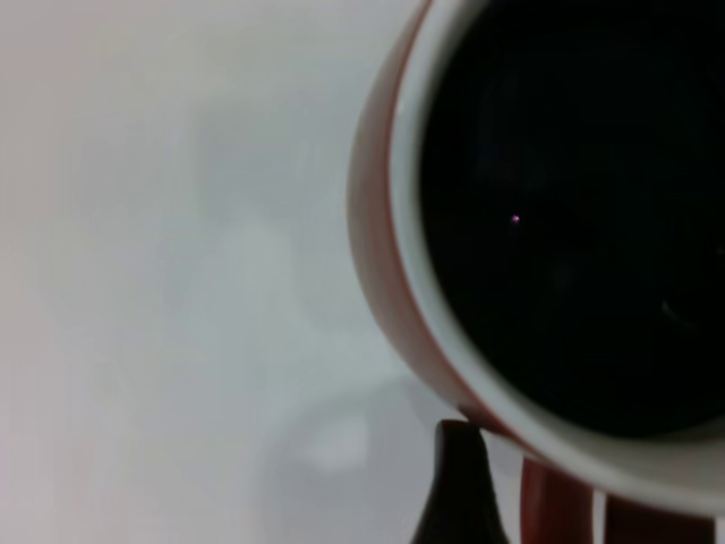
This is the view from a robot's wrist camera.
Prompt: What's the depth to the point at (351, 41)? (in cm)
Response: 17.5 centimetres

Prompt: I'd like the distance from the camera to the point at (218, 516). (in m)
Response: 0.181 metres

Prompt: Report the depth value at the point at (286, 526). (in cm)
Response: 18.2 centimetres

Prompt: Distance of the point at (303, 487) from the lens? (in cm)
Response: 18.1 centimetres

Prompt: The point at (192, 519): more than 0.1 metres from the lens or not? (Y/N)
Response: Y

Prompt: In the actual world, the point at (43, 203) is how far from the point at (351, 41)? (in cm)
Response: 8.8 centimetres

